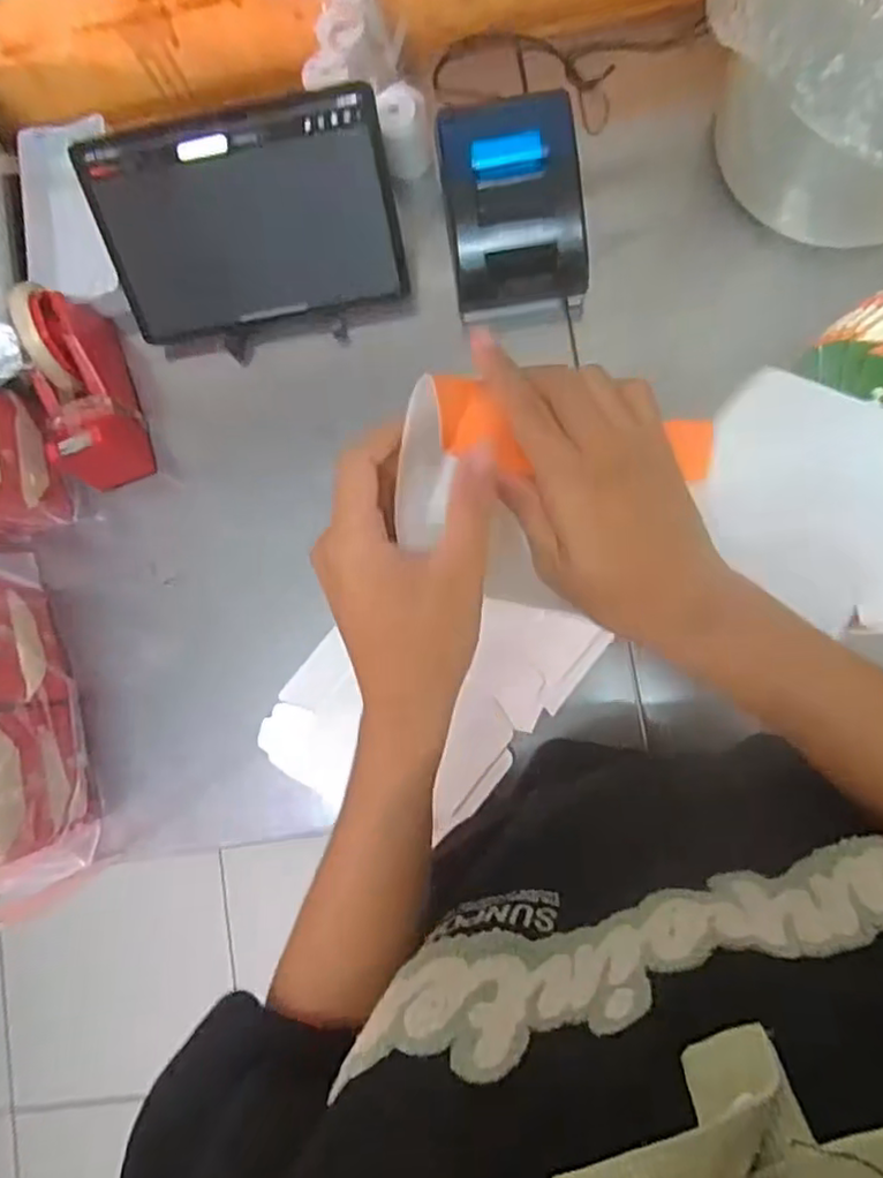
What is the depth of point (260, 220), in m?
0.60
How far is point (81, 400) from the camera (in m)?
0.60
